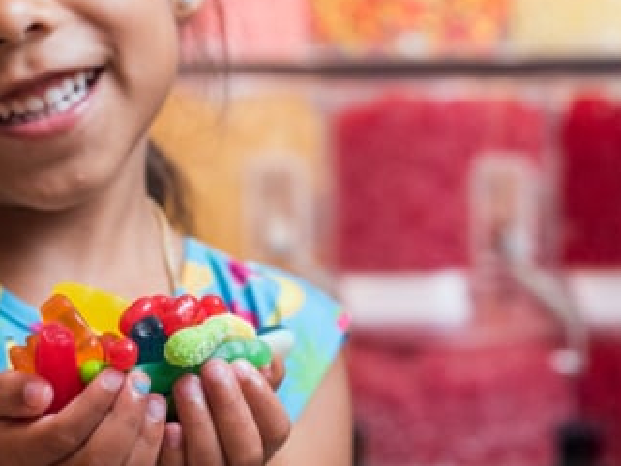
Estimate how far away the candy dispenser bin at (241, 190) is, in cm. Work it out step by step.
Edge pixels: (283, 90), (283, 267)
Real span ≈ 16.8 cm
Span in the image = 267 - 90 = 177 px
Focal length ≈ 1720 px
Depth = focal length · real span / span in the image = 1720 · 16.8 / 177 = 163.3 cm
